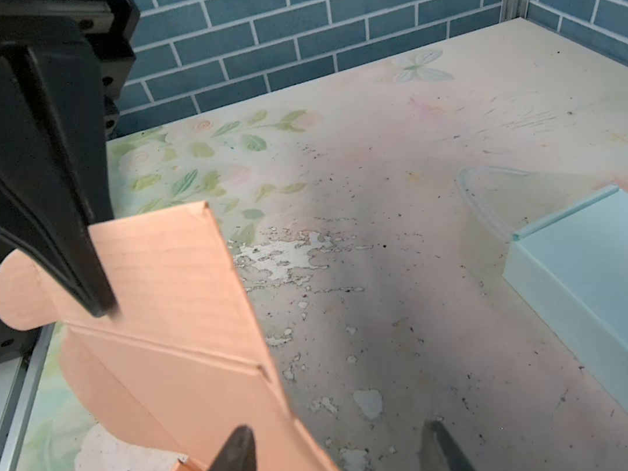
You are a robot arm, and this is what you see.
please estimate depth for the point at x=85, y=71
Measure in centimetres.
approximately 12.9 centimetres
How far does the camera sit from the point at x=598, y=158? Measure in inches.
approximately 15.4 inches
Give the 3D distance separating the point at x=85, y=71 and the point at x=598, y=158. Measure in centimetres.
approximately 45.3 centimetres
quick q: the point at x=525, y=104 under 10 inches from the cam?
no
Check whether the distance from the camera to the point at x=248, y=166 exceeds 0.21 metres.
yes
